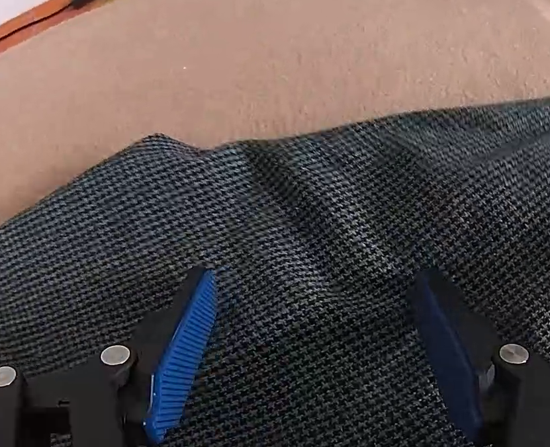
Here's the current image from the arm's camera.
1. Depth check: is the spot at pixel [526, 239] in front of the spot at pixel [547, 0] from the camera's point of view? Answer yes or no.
yes
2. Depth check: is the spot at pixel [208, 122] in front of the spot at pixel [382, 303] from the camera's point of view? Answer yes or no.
no
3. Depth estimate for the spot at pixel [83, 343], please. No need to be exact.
127 millimetres
